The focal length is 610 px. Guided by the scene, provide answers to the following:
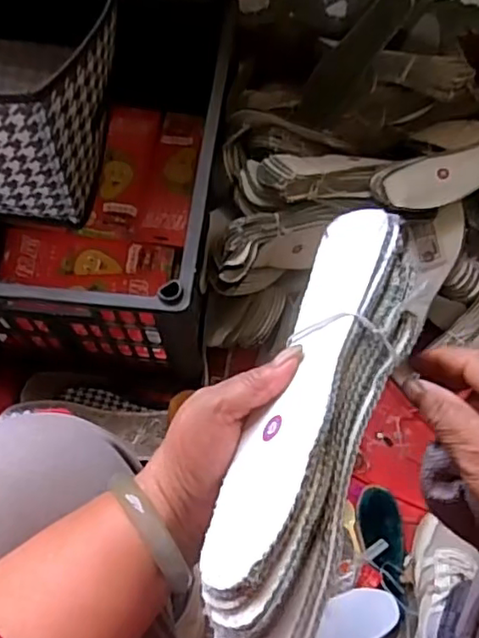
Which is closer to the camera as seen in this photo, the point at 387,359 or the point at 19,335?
the point at 387,359

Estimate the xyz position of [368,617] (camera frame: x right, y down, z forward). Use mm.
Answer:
(159, 367, 722)

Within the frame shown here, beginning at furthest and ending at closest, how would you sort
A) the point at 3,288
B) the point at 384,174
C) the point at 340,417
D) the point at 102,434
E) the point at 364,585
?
1. the point at 384,174
2. the point at 364,585
3. the point at 3,288
4. the point at 102,434
5. the point at 340,417

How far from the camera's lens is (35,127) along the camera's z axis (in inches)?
22.62

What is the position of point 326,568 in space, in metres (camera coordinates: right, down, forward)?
(0.040, 0.115, 0.273)

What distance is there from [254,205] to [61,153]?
275mm

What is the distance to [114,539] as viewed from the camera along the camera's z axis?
1.022 ft

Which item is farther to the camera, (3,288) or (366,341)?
(3,288)

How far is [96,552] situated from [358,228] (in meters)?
0.234

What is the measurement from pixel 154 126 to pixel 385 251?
76.0cm

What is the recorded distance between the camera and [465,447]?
300 millimetres

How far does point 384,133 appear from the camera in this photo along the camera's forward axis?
964mm

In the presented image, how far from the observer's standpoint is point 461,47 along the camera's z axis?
40.76 inches

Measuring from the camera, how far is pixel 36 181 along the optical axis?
637 millimetres

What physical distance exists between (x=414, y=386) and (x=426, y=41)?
0.833 metres

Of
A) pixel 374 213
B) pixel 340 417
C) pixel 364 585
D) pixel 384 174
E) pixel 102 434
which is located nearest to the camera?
pixel 340 417

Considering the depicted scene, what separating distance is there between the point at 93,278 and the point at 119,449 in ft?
1.701

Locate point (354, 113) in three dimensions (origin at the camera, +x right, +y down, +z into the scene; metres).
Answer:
(0.179, -0.315, 0.971)

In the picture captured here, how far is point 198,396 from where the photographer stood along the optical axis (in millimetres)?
327

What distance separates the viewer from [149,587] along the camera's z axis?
0.314m

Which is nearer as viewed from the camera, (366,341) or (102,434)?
(366,341)

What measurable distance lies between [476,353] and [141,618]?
0.227 metres

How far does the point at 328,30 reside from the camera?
3.278 feet
